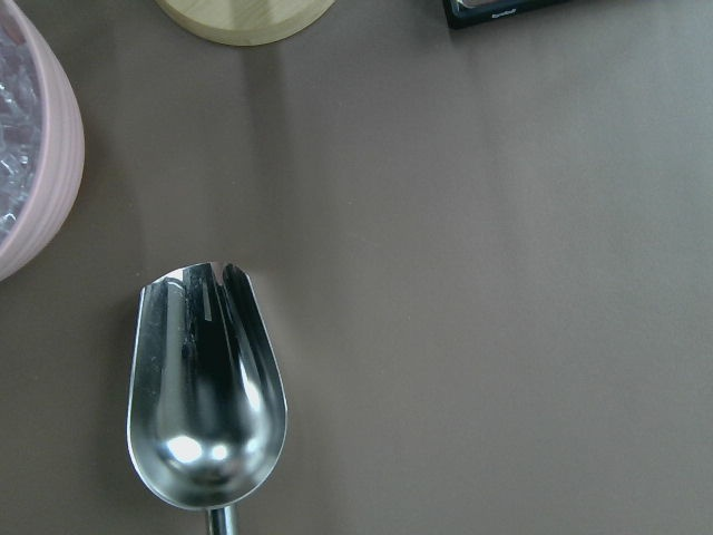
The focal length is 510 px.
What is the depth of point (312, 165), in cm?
34.3
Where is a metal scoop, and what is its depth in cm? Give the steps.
Pixel: (206, 422)
Edge pixels: (206, 263), (206, 509)
Span in the image = 509 - 263 = 246 px
Real span ≈ 14.8 cm
Distance = focal length * real span / span in the image = 510 * 14.8 / 246 = 30.7 cm
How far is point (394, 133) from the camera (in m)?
0.342
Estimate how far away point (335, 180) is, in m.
0.343
